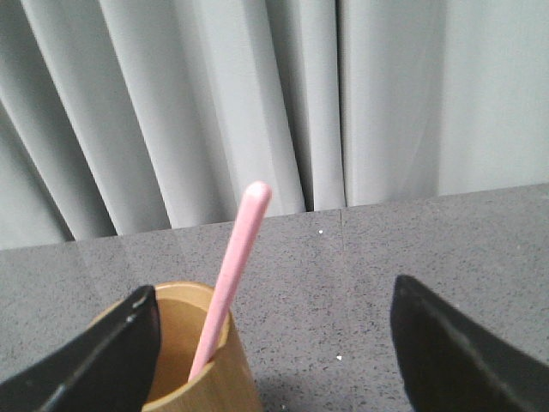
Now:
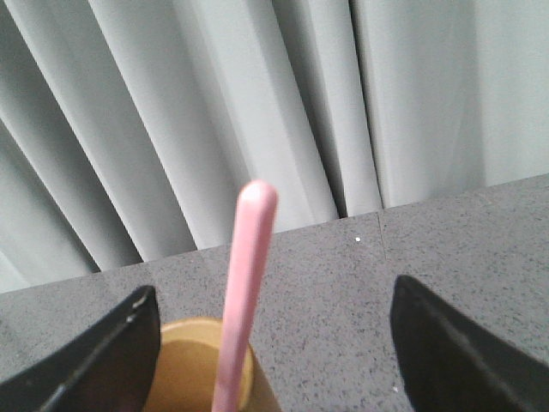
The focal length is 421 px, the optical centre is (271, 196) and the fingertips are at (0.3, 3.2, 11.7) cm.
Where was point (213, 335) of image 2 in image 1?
[196, 296]
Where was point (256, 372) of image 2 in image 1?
[231, 335]
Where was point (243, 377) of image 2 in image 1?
[221, 338]
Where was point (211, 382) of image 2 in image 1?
[192, 337]
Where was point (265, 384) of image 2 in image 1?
[238, 345]
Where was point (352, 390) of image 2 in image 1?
[302, 357]
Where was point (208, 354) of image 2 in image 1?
[190, 312]
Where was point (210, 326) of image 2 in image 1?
[195, 289]
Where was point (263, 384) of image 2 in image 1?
[237, 345]
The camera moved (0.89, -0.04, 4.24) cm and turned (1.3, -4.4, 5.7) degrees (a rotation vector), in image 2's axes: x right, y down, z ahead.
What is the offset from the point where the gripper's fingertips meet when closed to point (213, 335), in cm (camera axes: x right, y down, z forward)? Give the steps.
Match in image 1: (196, 296)
Lens distortion: small
Without the rotation = (196, 296) rotated by (-1.3, 4.4, -5.7) degrees = (239, 310)
Parallax in x = 239 - 213 = 26 px
Pixels from centre = 239 - 271 = -32 px
Depth = (focal length * move right - pixels from centre * move ahead) / parallax = (421 * 0.89 - (-32) * 4.24) / 26 = (374.69 - (-135.68)) / 26 = 510.37 / 26 = 19.6 cm
Right of the camera = (x - centre x) * depth / focal length = (213 - 271) * 19.6 / 421 = -2.7 cm
Down from the camera = (y - centre y) * depth / focal length = (335 - 196) * 19.6 / 421 = 6.5 cm
From the fingertips = (right, down, depth) - fingertips = (-2.7, 6.5, 19.6) - (0.3, 3.2, 11.7) = (-3.0, 3.3, 7.9) cm
Would the fingertips close on that exact spot? no
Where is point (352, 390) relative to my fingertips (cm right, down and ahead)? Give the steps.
Match in image 1: (302, 357)
Lens distortion: small
Without the rotation = (302, 357) rotated by (-1.3, 4.4, -5.7) degrees = (352, 364)
Parallax in y = 364 - 390 = -26 px
Pixels from centre = 364 - 196 = 168 px
Depth = (focal length * move down - pixels from centre * move ahead) / parallax = (421 * (-0.04) - 168 * 4.24) / (-26) = (-16.84 - 712.32) / (-26) = -729.16 / (-26) = 28.0 cm
Right of the camera = (x - centre x) * depth / focal length = (352 - 271) * 28.0 / 421 = 5.4 cm
Down from the camera = (y - centre y) * depth / focal length = (390 - 196) * 28.0 / 421 = 12.9 cm
From the fingertips = (right, down, depth) - fingertips = (5.4, 12.9, 28.0) - (0.3, 3.2, 11.7) = (5.1, 9.7, 16.3) cm
Would the fingertips close on that exact spot? no
